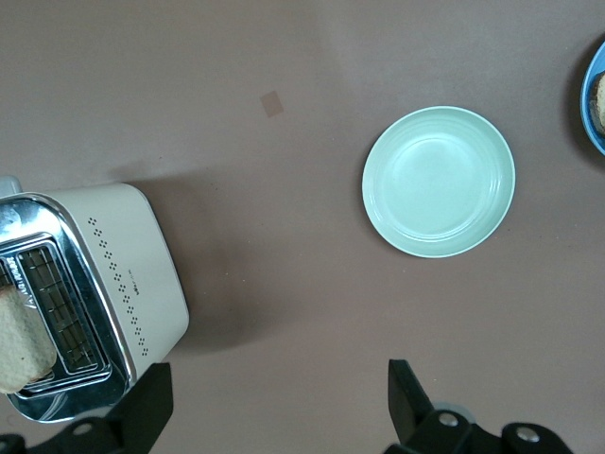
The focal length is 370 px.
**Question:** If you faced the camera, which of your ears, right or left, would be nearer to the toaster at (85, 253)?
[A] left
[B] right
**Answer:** [B]

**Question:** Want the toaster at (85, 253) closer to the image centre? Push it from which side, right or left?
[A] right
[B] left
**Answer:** [B]

